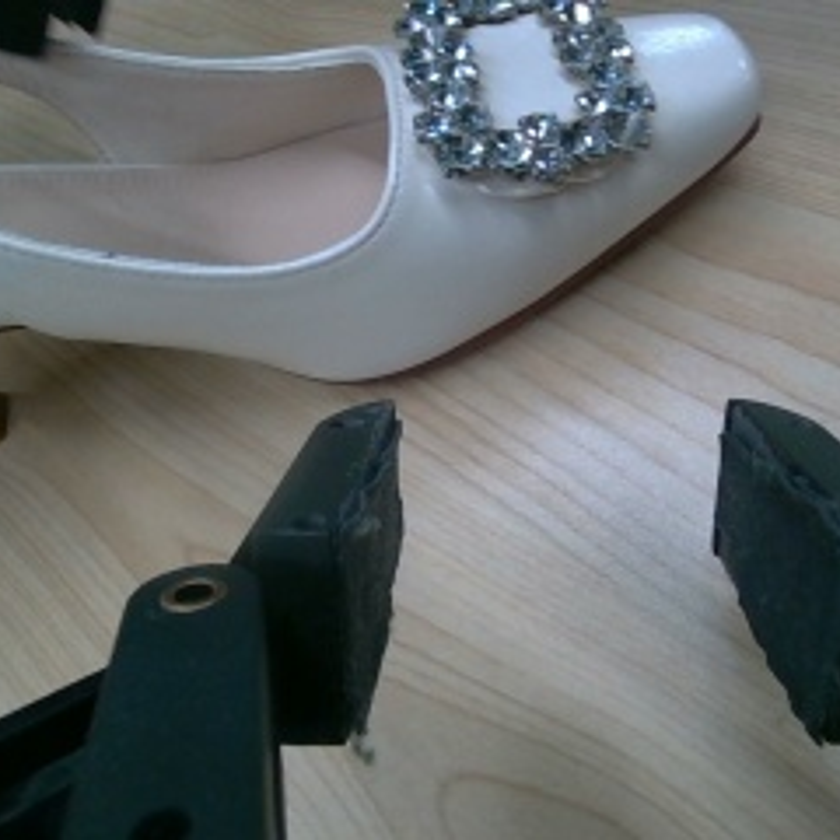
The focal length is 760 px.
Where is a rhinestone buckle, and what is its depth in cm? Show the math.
Location: (544, 152)
Edges: (411, 94), (652, 94)
Size in pixels = 652 - 411 = 241 px
Physical size ≈ 4.2 cm
Depth = focal length * physical size / size in pixels = 760 * 4.2 / 241 = 13.2 cm
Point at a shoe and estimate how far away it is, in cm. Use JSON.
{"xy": [337, 201], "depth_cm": 18.2}
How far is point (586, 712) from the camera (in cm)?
12.4
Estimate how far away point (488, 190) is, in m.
0.133
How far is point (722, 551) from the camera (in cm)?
9.8
